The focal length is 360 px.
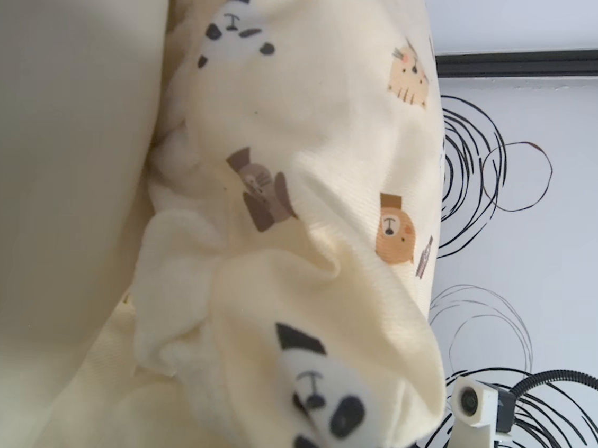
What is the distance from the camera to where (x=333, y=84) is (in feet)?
0.389

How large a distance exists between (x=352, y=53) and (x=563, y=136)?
0.600 m

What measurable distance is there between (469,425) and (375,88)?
0.285 m

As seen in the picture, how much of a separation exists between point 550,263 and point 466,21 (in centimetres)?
39.4

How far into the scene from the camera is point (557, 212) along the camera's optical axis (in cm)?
52.5

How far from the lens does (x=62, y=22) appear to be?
0.295ft

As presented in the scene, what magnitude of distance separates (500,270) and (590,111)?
296mm

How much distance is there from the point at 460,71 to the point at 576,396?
539 millimetres

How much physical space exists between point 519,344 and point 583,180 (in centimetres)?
27.3

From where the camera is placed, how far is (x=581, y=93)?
0.532 metres

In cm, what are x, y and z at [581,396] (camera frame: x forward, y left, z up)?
(46.9, -41.5, -23.9)

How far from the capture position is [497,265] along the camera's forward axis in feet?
1.829

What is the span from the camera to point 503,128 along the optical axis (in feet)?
1.911

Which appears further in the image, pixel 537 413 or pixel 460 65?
pixel 460 65

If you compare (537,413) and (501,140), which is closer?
(537,413)

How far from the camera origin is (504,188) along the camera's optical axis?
56.8cm

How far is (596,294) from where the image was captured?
1.595 ft

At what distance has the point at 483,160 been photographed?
592 millimetres

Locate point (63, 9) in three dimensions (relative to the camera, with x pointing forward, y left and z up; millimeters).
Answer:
(89, 53, 46)

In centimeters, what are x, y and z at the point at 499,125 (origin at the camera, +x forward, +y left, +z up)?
(58.6, -36.3, 16.7)
